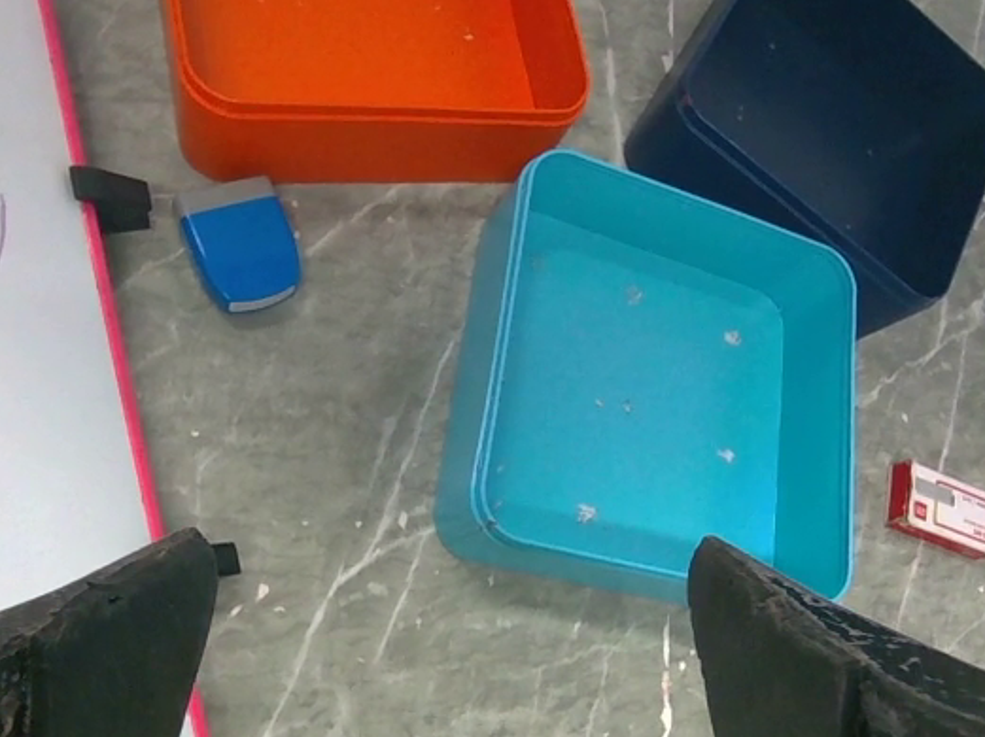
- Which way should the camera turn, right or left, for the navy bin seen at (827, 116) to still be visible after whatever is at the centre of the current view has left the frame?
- Right
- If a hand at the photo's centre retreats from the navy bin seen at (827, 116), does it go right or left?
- Left
